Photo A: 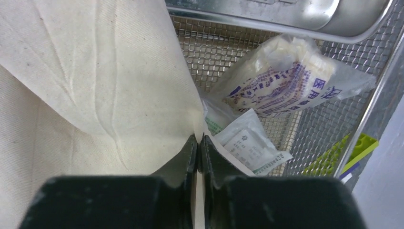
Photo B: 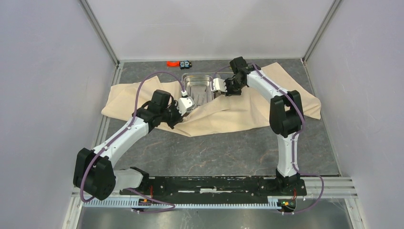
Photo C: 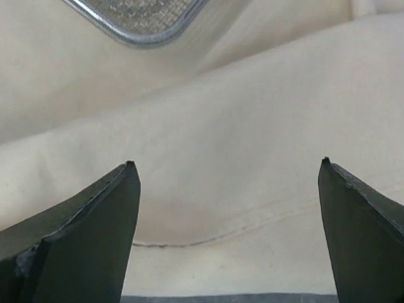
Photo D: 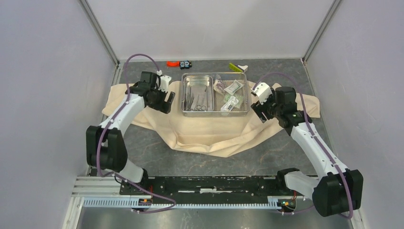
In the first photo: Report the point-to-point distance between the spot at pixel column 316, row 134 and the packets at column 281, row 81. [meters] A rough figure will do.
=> 0.15 m
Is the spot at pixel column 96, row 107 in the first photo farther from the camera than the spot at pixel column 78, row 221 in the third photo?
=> Yep
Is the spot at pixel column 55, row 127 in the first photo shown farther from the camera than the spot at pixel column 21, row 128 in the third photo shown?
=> Nope
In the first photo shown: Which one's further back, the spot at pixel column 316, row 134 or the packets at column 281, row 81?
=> The spot at pixel column 316, row 134
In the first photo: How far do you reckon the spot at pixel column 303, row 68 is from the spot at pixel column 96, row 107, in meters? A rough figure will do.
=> 0.15 m
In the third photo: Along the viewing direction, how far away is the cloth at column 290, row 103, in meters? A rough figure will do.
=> 0.29 m
